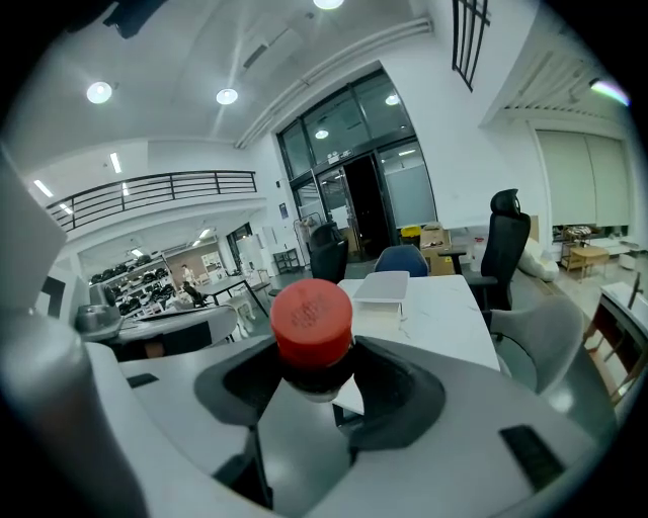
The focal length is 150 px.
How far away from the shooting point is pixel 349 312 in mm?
102

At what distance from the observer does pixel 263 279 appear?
2868mm

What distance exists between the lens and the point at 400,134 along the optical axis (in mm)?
2330

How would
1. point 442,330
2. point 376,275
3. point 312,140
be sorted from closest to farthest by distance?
point 442,330, point 376,275, point 312,140

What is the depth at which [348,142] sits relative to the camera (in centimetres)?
302.0

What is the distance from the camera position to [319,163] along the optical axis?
3.608m

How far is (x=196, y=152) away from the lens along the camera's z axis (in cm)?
302.7

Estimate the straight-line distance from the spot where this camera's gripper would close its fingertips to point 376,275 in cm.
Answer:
65.3

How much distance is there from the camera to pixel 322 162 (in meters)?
3.472

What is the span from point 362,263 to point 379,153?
257.7 centimetres

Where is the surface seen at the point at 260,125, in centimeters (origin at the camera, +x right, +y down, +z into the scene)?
(-176.7, -401.4, 340.5)

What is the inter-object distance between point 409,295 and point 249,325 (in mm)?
2268

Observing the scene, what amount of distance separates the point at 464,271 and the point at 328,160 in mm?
3638

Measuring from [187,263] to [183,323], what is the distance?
23.858 feet

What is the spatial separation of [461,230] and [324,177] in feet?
10.474

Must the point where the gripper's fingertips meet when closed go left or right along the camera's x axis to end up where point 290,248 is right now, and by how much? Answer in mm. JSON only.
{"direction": "left", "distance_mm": 973}

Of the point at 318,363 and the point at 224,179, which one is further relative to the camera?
the point at 224,179

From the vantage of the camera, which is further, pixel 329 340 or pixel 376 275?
pixel 376 275

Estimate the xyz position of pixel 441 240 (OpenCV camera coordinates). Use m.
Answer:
(1.955, -0.375, 2.100)

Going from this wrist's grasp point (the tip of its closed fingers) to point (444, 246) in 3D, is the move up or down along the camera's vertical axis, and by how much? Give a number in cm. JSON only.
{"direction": "up", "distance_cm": 31.7}

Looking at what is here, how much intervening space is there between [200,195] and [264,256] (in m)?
2.610

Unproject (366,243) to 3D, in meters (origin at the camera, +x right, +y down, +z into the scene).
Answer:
(1.090, -0.490, 3.644)

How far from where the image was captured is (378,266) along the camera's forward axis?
4.104ft

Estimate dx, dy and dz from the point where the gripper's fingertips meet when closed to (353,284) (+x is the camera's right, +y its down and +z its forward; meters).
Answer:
(0.198, 0.073, 0.777)

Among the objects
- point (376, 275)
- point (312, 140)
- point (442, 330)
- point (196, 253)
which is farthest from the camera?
point (196, 253)

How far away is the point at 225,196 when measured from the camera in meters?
3.533

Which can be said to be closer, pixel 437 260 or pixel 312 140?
pixel 437 260
